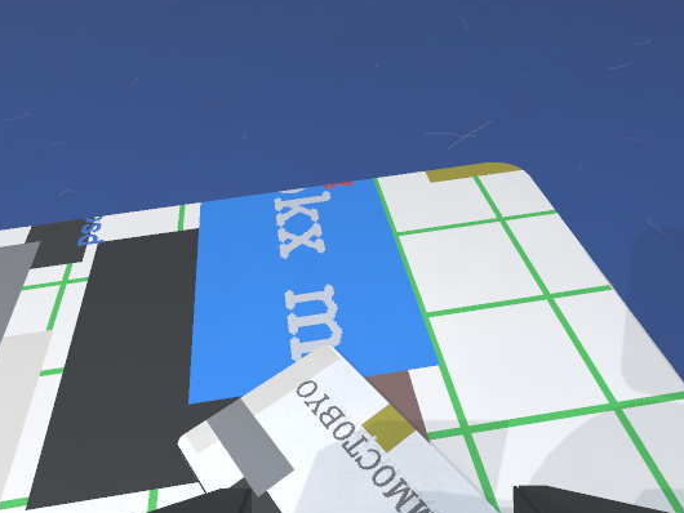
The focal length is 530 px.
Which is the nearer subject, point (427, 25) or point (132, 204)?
point (132, 204)

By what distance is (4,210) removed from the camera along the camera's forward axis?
232 mm

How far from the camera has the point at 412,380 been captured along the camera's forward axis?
0.513 feet

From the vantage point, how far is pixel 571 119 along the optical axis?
0.863 ft

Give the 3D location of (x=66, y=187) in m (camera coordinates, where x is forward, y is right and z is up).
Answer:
(0.243, -0.128, 0.032)

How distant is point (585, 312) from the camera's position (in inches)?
6.79

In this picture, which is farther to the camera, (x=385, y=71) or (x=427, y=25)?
(x=427, y=25)

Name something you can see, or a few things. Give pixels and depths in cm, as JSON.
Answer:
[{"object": "card", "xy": [346, 485], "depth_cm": 13.3}]

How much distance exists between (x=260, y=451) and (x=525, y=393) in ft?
0.251

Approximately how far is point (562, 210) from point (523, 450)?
0.352ft

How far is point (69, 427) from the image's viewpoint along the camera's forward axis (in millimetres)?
150

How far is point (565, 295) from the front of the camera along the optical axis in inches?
7.02

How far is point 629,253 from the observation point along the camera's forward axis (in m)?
0.192

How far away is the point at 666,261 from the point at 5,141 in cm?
31.4

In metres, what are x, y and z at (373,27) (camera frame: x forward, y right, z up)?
(0.368, 0.021, 0.157)

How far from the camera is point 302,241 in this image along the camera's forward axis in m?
0.206

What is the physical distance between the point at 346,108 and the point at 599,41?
16.6 cm
